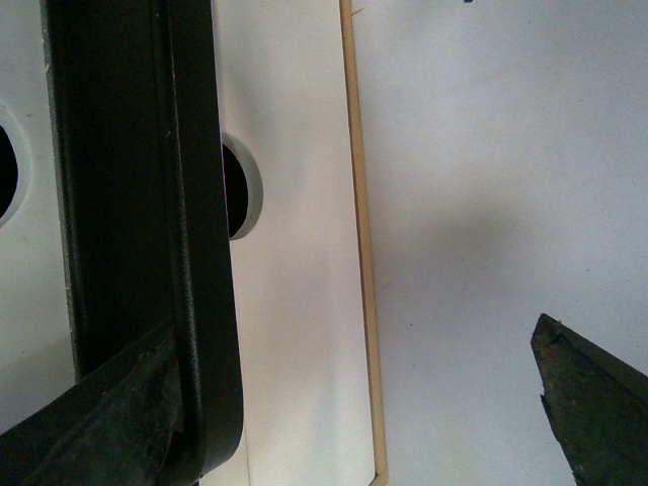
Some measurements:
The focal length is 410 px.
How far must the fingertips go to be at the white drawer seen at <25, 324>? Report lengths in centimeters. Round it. 8 cm
